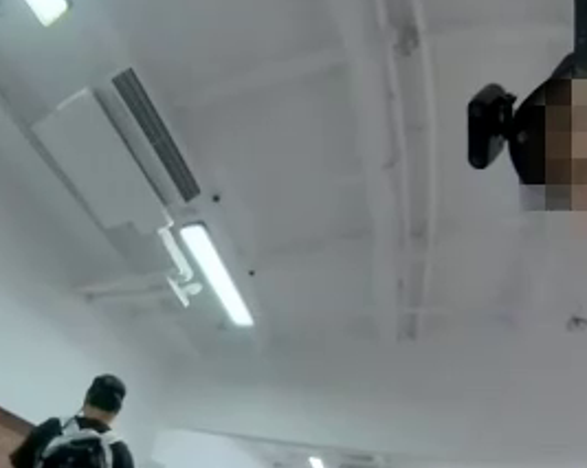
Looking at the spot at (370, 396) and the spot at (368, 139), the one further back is the spot at (370, 396).
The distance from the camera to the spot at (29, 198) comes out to 2.57 metres.
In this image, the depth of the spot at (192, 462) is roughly 3.39 metres.
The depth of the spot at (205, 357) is 4.03 metres.
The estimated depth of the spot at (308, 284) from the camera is 3.59 metres.
